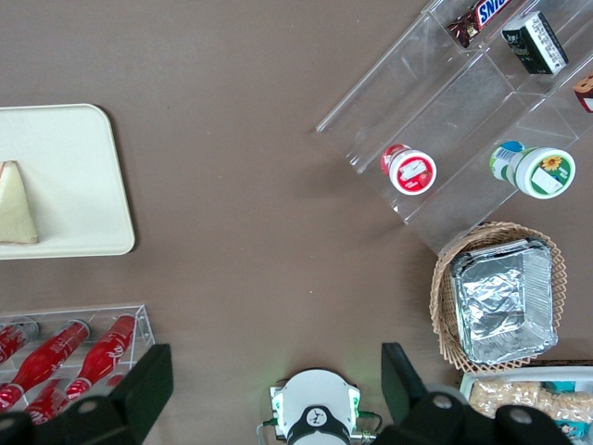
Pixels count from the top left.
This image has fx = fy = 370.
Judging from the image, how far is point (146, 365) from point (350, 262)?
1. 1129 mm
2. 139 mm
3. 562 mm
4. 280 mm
3
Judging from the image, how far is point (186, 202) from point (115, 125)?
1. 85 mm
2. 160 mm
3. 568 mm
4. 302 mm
2
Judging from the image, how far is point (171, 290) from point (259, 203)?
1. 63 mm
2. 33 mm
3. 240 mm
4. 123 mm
3
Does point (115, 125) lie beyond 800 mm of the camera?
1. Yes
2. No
2
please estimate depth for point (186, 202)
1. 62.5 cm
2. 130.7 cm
1
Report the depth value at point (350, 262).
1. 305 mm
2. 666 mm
2
